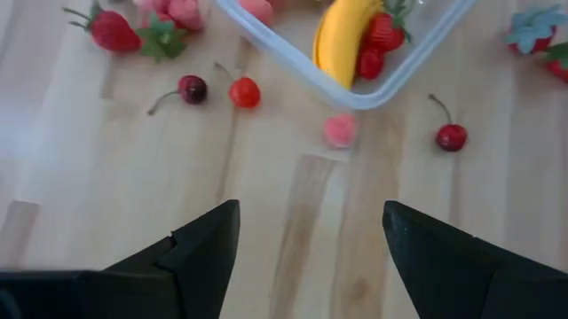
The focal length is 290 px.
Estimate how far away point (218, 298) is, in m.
0.084
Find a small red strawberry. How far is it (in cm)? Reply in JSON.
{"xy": [371, 57], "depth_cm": 22.7}
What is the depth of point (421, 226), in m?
0.081
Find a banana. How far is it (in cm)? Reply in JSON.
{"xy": [348, 16], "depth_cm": 22.1}
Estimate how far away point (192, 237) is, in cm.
7.3
